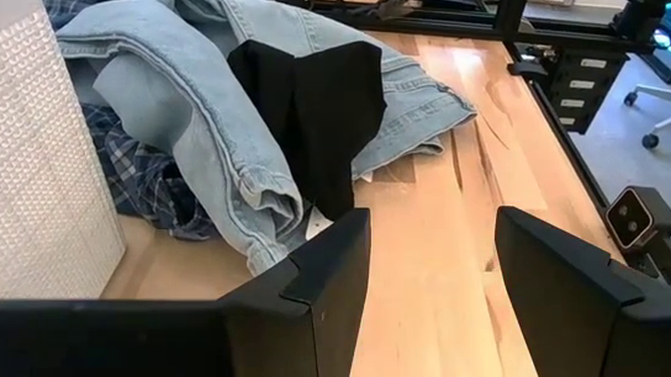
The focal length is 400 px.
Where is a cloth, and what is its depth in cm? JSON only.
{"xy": [322, 106], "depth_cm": 32.4}
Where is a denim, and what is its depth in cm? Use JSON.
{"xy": [149, 44], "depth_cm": 27.0}
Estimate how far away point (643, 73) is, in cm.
251.7
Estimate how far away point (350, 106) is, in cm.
34.9
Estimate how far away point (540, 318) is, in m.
0.079
